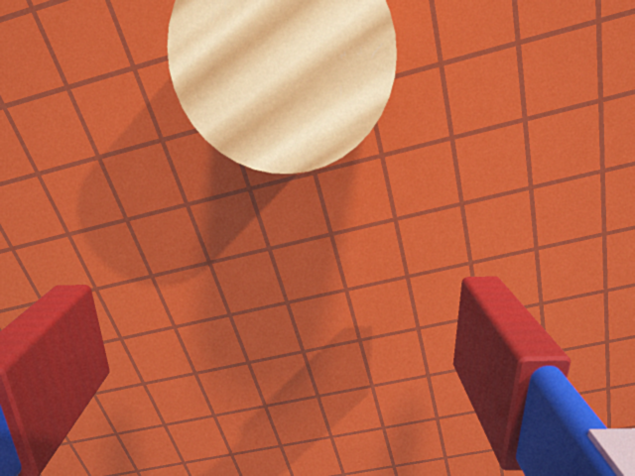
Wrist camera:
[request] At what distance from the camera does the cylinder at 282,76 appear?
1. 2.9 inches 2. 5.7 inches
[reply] 1. 2.9 inches
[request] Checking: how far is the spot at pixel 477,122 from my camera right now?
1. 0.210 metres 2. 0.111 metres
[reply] 2. 0.111 metres
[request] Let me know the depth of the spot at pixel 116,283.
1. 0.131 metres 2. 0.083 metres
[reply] 1. 0.131 metres
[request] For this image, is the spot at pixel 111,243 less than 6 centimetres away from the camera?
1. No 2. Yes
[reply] 1. No
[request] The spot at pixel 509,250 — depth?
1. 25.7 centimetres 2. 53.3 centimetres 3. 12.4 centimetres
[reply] 3. 12.4 centimetres
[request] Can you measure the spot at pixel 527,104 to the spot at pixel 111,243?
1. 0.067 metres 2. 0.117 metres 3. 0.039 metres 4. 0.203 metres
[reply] 2. 0.117 metres
